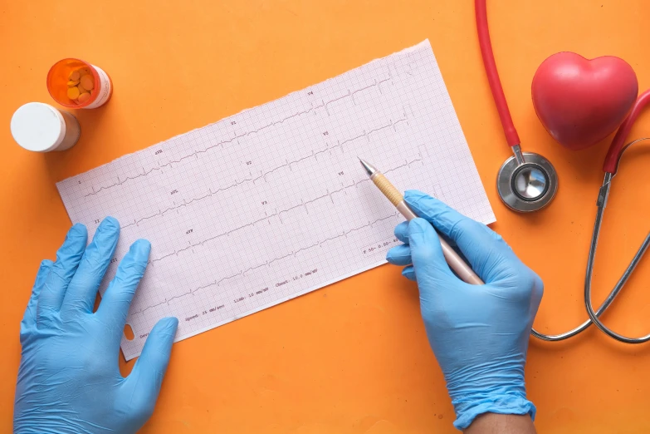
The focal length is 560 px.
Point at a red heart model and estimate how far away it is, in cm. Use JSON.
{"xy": [583, 97], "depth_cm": 39.9}
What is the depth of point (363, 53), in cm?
46.0
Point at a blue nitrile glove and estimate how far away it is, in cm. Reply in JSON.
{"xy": [471, 310], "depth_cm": 41.4}
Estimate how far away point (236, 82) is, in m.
0.465
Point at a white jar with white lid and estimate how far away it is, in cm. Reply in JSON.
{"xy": [44, 128], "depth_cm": 43.7}
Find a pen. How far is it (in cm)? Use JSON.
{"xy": [410, 214], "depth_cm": 42.7}
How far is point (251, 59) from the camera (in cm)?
46.4
